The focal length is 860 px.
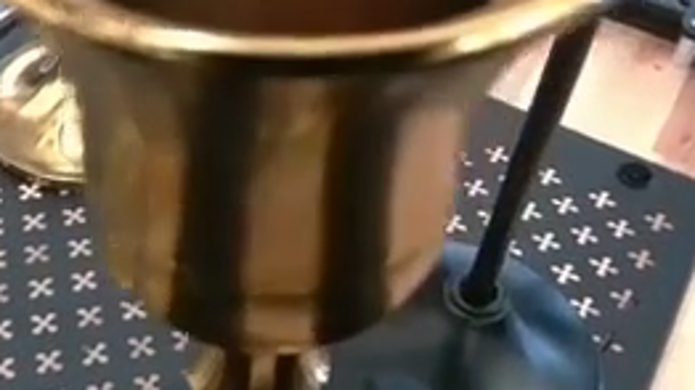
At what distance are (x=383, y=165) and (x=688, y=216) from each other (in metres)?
0.221

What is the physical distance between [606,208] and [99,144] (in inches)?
8.50

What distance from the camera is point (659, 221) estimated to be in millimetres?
261

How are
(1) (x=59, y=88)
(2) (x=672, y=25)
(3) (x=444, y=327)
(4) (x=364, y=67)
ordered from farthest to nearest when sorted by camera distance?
(2) (x=672, y=25) > (1) (x=59, y=88) > (3) (x=444, y=327) > (4) (x=364, y=67)

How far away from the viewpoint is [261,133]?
0.057 m

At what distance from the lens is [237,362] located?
8.0 cm

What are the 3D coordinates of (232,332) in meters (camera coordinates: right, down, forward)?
(-0.010, 0.012, 0.073)

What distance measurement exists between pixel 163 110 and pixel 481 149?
0.219 meters

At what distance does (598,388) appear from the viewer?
0.209 m

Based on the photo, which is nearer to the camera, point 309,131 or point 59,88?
point 309,131

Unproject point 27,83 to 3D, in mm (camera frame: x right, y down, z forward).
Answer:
(-95, -33, 247)

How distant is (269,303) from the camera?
0.070m

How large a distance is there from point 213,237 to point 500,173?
207 mm

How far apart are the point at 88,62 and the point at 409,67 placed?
0.021 metres

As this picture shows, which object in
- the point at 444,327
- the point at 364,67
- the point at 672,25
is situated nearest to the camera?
the point at 364,67

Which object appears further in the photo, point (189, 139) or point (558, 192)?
point (558, 192)

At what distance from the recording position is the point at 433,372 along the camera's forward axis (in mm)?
192

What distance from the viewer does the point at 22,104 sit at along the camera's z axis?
24.1 centimetres

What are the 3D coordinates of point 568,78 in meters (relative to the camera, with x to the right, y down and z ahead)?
(0.036, -0.019, 0.152)

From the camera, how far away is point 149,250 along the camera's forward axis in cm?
6.9

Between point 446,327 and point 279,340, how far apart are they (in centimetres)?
12.6

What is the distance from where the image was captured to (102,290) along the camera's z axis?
0.702ft
